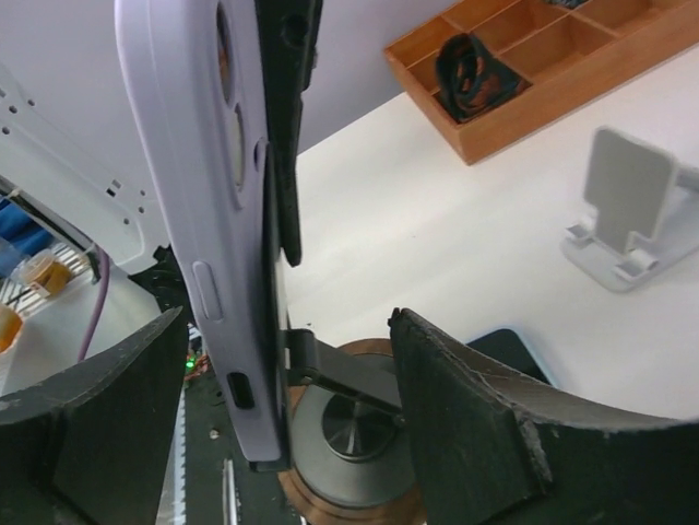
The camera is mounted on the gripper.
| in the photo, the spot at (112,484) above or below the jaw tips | below |
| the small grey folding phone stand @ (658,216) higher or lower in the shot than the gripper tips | higher |
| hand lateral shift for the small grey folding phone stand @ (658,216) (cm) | right: 24 |
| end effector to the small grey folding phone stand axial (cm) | 14 |
